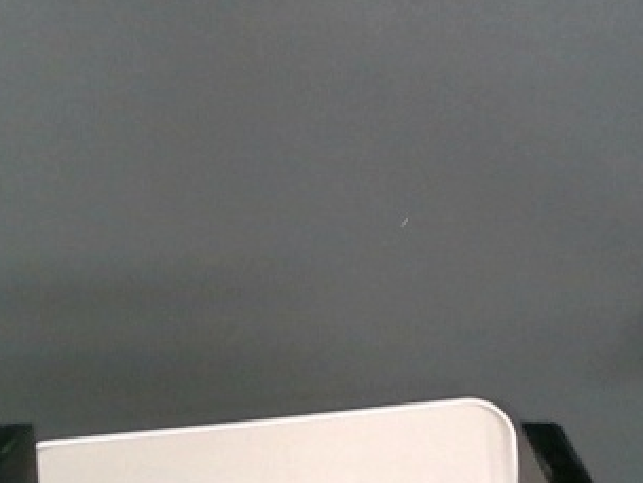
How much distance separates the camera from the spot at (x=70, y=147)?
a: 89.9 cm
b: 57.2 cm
b

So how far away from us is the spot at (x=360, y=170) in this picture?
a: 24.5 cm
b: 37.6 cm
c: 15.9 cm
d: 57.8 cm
d

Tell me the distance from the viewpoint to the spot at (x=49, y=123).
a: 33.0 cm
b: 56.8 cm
b

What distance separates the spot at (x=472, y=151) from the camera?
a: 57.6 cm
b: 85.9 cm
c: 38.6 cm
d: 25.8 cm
a

